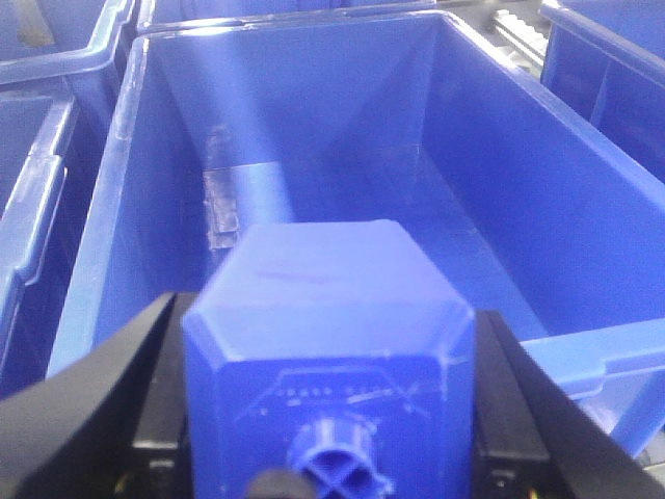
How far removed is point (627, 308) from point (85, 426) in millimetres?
365

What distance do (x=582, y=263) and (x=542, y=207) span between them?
0.198 ft

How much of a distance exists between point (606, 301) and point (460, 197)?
0.229 m

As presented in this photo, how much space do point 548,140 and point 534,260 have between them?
0.103 metres

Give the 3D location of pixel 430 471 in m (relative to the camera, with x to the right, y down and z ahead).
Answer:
(0.016, 0.035, 0.074)

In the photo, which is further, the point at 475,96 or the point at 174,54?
the point at 174,54

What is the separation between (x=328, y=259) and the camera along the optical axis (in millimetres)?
93

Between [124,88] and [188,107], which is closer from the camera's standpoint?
[124,88]

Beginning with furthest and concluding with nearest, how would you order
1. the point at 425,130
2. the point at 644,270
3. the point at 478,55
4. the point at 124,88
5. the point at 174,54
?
the point at 425,130, the point at 174,54, the point at 478,55, the point at 124,88, the point at 644,270

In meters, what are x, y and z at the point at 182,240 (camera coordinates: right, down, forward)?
(-0.136, 0.013, 0.501)

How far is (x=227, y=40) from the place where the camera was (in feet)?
1.830

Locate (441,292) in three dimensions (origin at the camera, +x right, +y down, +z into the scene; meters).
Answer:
(0.018, 0.010, 0.079)

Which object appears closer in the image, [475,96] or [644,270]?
[644,270]

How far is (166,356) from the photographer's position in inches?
3.72

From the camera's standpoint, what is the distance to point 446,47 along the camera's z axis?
1.877 feet

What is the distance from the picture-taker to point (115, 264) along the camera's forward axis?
28.7cm

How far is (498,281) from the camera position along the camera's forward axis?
48.1 centimetres

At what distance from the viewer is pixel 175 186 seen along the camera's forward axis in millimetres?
507

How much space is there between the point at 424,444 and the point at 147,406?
0.044 meters

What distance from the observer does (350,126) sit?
643 millimetres

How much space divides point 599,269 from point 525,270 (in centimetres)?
9.2

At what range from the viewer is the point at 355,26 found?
0.575 meters

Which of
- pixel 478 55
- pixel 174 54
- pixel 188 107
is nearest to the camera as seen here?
pixel 478 55
